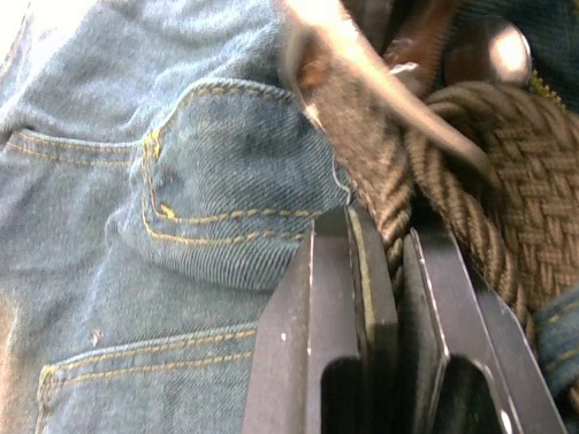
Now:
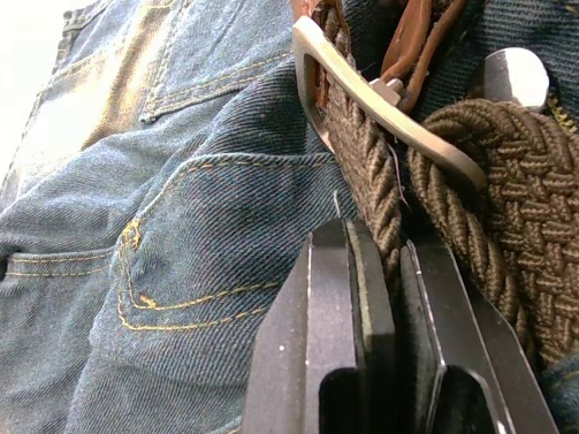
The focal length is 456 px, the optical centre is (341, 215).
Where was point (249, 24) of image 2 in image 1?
out of view
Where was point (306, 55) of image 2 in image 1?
on the gripper
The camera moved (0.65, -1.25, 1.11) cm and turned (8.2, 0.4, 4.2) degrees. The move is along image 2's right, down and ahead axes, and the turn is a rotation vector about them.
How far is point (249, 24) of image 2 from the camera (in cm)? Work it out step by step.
Match in image 1: out of view, so can't triangulate
Estimated depth ≈ 18.3 cm
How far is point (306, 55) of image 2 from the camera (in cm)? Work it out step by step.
Match in image 1: it moves with the camera, so can't triangulate
Estimated depth ≈ 8.9 cm
